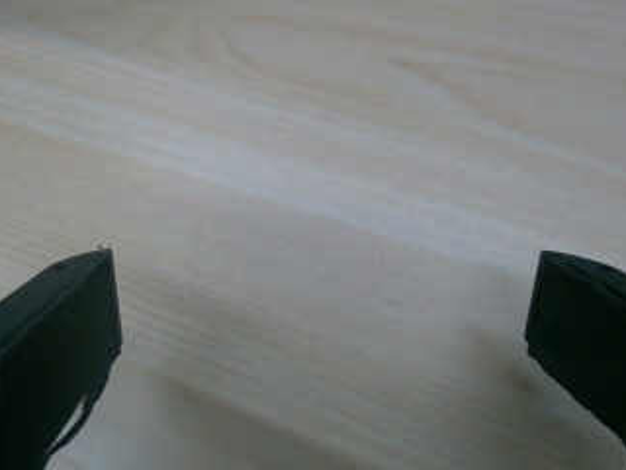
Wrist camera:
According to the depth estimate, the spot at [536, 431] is 10 centimeters from the camera.
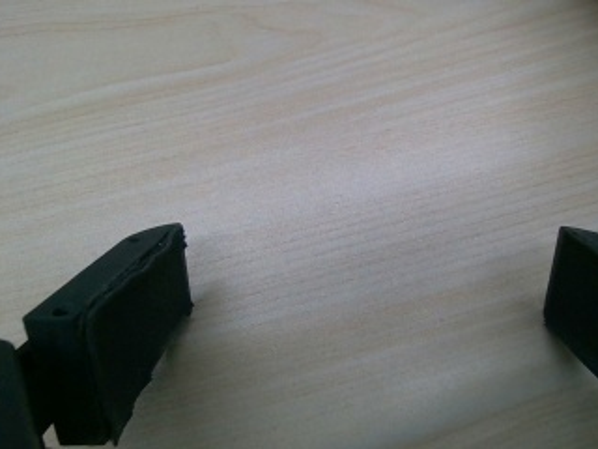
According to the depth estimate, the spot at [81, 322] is 6 centimeters from the camera.
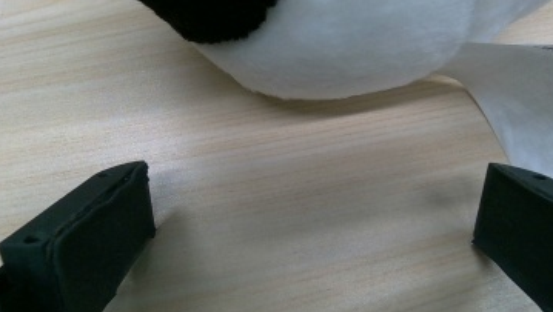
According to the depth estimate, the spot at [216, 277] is 9 centimeters from the camera.
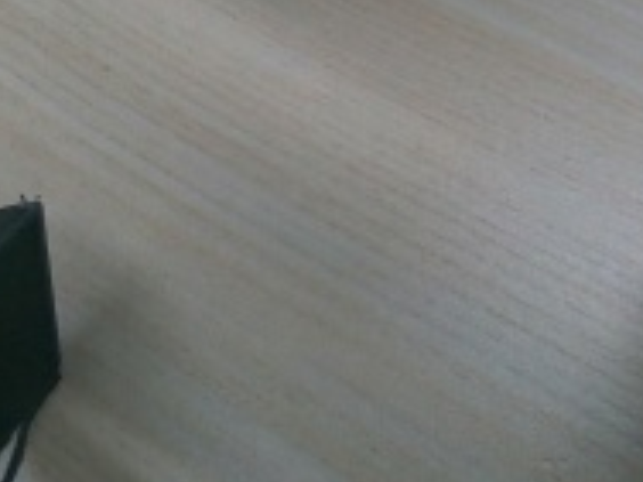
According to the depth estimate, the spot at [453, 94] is 12 centimeters from the camera.
